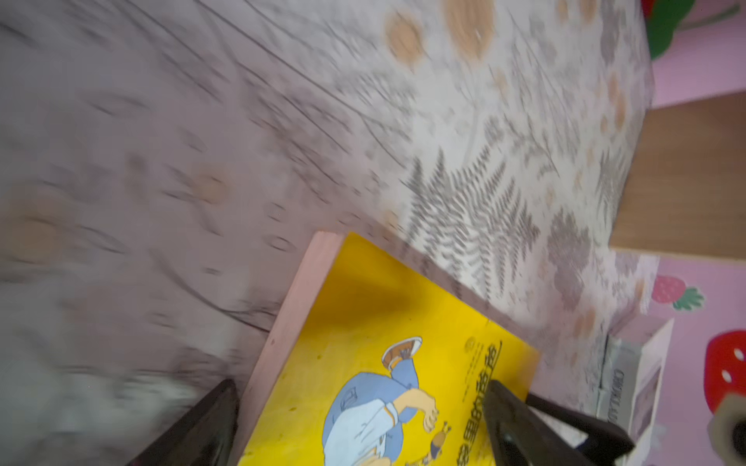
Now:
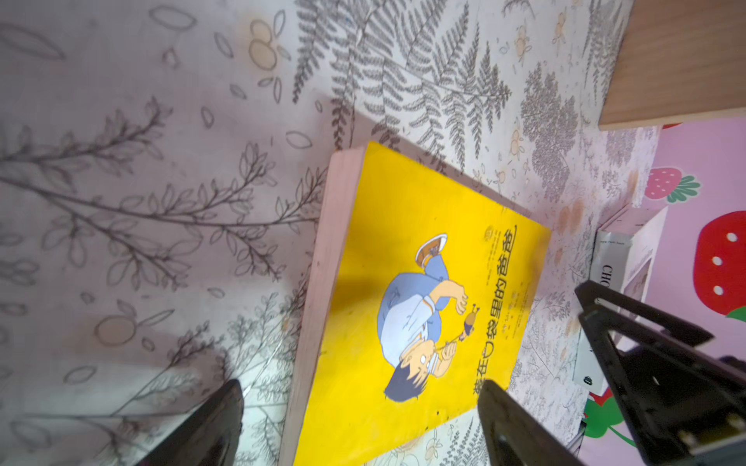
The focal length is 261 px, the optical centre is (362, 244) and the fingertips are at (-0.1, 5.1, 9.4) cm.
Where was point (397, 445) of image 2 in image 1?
out of view
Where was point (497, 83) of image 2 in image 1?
[530, 226]
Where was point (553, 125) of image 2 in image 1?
[571, 250]
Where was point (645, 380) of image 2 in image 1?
out of view
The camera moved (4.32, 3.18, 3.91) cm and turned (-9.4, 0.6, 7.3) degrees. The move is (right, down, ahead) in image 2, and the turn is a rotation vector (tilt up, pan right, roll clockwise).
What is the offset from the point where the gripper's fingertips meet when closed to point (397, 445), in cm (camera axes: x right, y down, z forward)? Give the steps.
Match in image 1: out of view, so can't triangulate
Depth ≈ 15.5 cm
Right of the camera ≈ 2.1 cm
Down from the camera ≈ 11.1 cm
From the fingertips = (right, down, depth) − fingertips = (2.1, 11.1, 15.5) − (-0.1, 5.1, 9.4) = (2.2, 6.0, 6.1) cm
Would the fingertips close on that exact spot? no
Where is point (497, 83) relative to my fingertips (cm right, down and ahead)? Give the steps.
Match in image 1: (530, 226)
Lens distortion: small, but non-square pixels can throw off triangulation
Depth ≈ 16.8 cm
Right of the camera ≈ 8.7 cm
Down from the camera ≈ -9.7 cm
From the fingertips = (right, down, depth) − fingertips = (8.7, -9.7, 16.8) − (-0.1, 5.1, 9.4) = (8.8, -14.8, 7.4) cm
Would the fingertips close on that exact spot? no
